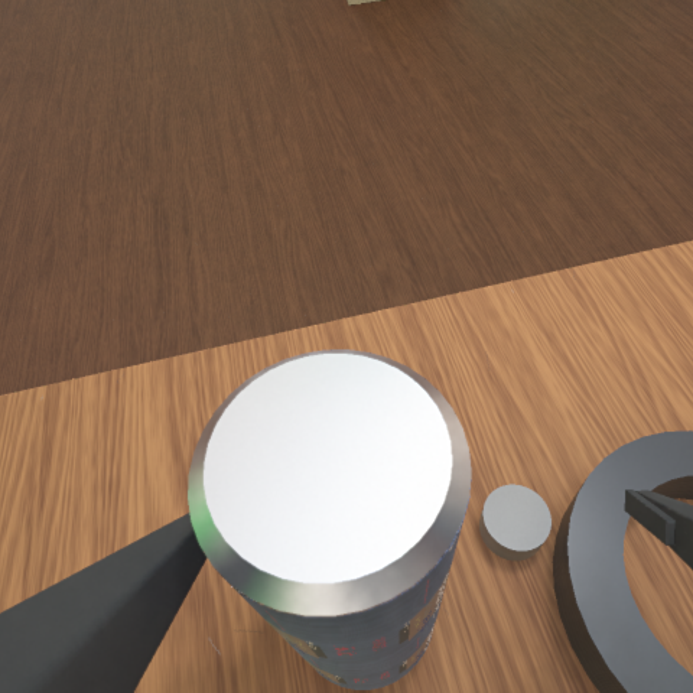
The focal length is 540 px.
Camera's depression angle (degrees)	53
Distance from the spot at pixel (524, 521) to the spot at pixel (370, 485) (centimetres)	13.7
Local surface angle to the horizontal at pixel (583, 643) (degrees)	90
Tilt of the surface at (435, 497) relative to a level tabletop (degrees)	1
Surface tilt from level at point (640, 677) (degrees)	0
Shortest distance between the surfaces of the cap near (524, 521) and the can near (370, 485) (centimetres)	2.7
